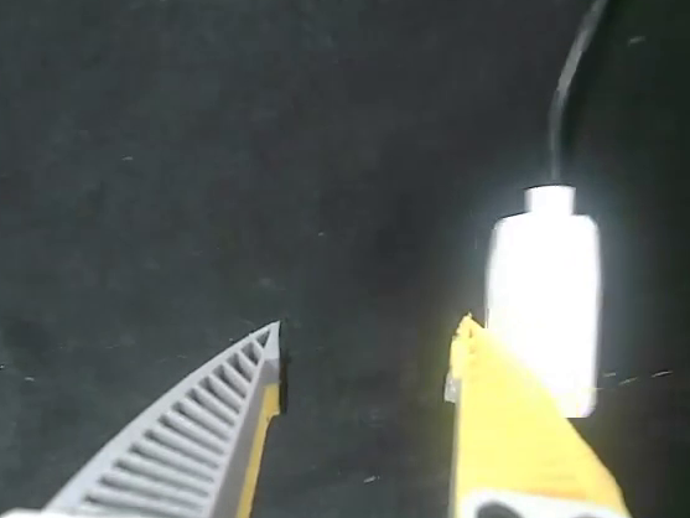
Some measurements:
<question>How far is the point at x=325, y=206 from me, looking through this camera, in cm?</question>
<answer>Close to 16.1 cm.</answer>
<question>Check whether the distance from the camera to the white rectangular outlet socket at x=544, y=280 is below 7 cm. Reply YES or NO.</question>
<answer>NO</answer>
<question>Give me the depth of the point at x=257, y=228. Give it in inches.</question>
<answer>It's about 6.4 in away.</answer>
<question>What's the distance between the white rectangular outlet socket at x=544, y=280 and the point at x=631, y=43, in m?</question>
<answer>Roughly 0.068 m in a straight line.</answer>
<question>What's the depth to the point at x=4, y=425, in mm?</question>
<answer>Somewhere near 179 mm.</answer>
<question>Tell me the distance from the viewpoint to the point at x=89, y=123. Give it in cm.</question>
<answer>I'd estimate 16.4 cm.</answer>
